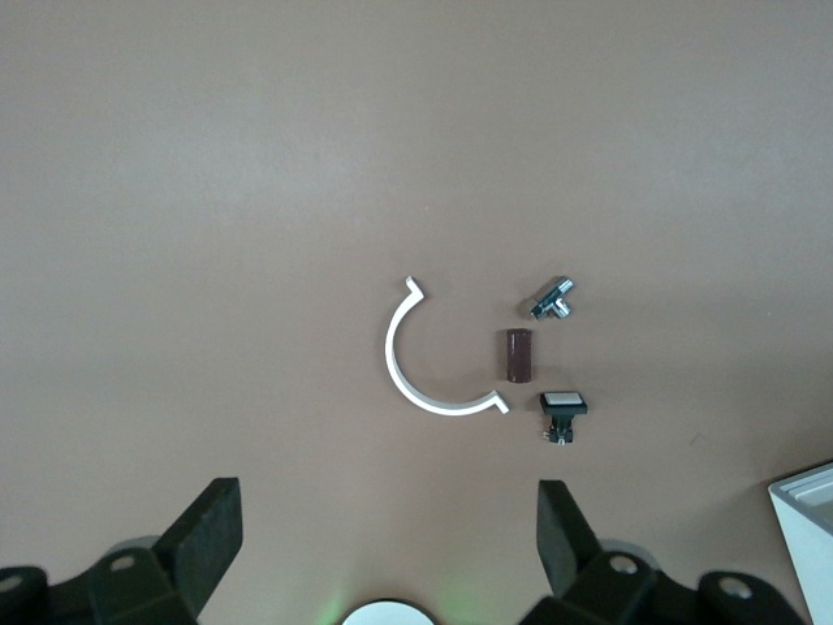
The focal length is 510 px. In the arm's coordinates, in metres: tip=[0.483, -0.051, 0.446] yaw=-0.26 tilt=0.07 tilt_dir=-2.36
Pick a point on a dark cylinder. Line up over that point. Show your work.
Dark cylinder: pixel (518, 337)
Spot straight below the gripper: (425, 314)
Error right in the picture ≈ 0.109 m
Error up in the picture ≈ -0.026 m
Picture right, in the arm's axes = (cos(yaw), sin(yaw)) = (cos(-0.26), sin(-0.26)) = (0.966, -0.257)
Picture up, in the arm's axes = (-sin(yaw), cos(yaw)) = (0.257, 0.966)
Move = error right · picture right + error up · picture up = 0.109 · (0.966, -0.257) + (-0.026) · (0.257, 0.966) = (0.099, -0.053) m
Goal = tip + move = (0.483, -0.051) + (0.099, -0.053) = (0.582, -0.104) m
Length of the move = √(0.099² + (-0.053)²) = 0.112 m
Lined up already (within 0.02 m)? 0.112 ≥ 0.02, so no
